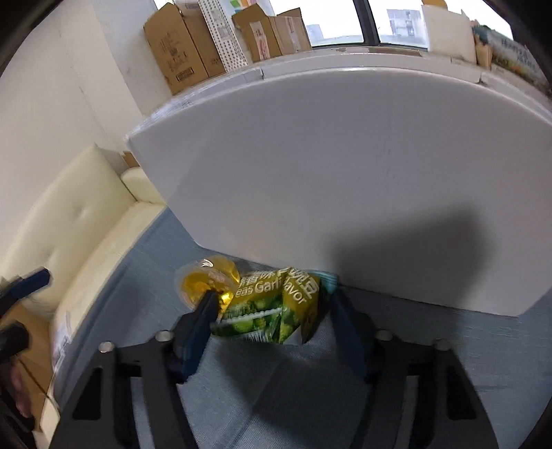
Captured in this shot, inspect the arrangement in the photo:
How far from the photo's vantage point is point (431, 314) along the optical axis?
0.097 m

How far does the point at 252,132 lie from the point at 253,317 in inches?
3.32

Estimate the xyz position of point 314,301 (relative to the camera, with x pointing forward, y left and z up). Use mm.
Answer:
(104, -22, -32)

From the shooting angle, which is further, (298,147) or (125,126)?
(125,126)

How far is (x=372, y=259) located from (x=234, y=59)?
2.600 ft

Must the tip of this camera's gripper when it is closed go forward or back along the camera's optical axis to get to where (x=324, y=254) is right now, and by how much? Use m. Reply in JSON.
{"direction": "back", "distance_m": 0.020}

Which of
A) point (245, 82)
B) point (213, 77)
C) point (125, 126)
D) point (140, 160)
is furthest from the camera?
point (125, 126)

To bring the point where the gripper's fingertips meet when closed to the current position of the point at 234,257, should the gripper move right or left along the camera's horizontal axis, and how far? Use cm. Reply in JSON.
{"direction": "left", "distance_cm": 3.2}

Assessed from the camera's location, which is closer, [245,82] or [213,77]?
[245,82]

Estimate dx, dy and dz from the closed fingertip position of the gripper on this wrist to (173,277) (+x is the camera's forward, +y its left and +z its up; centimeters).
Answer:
(4.9, 9.3, 0.0)

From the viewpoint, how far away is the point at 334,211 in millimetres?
81

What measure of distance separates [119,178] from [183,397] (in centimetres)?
122.8

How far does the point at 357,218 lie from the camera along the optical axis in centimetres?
7.8

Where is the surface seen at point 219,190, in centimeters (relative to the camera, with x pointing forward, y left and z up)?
(10.6, 2.7, 2.5)

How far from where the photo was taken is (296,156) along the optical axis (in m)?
0.069

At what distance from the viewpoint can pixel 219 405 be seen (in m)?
0.098

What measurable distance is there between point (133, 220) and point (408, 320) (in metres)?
1.060

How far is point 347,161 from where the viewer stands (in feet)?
0.201

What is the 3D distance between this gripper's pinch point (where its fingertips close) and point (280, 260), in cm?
2.4

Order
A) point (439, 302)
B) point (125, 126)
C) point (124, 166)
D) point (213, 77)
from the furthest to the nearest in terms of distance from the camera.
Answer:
point (124, 166) > point (125, 126) > point (213, 77) > point (439, 302)

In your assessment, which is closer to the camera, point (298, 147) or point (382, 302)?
point (298, 147)

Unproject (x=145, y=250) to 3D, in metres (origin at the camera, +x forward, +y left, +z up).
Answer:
(0.220, 0.150, -0.014)

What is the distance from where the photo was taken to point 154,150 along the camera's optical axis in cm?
10.2

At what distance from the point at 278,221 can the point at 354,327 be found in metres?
0.060

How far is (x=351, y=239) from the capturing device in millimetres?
89

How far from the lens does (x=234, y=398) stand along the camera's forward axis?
10.0 cm
